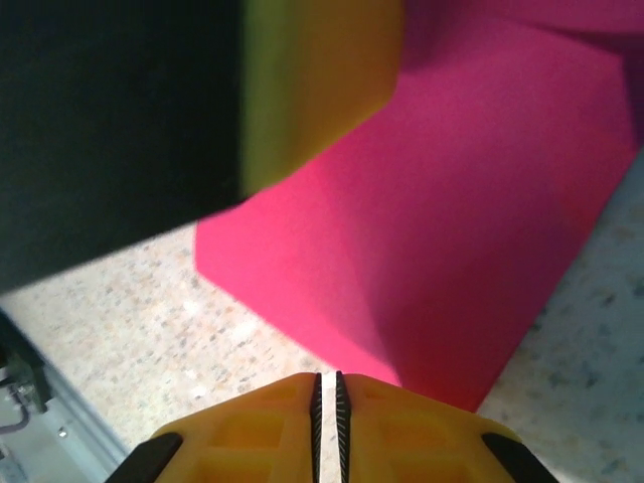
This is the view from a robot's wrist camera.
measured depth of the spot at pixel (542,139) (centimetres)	6
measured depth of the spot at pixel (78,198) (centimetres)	4
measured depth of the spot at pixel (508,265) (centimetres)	7
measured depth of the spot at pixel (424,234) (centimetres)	8
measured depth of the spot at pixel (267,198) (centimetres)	11
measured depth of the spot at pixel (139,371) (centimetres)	20
